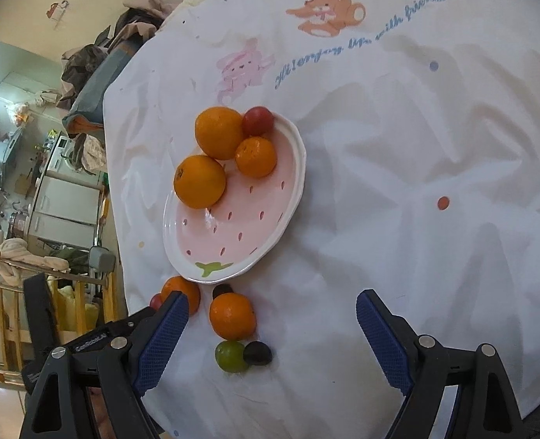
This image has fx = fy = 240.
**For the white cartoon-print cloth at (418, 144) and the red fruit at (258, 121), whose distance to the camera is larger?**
the red fruit

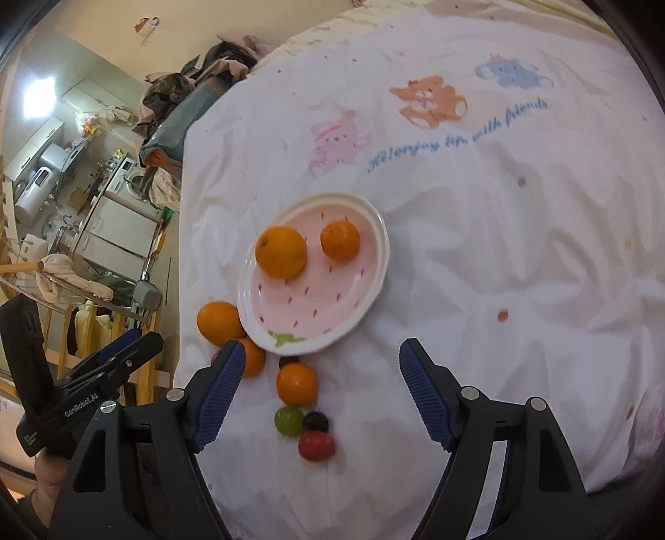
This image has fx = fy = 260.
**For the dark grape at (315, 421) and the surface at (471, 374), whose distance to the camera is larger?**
the dark grape at (315, 421)

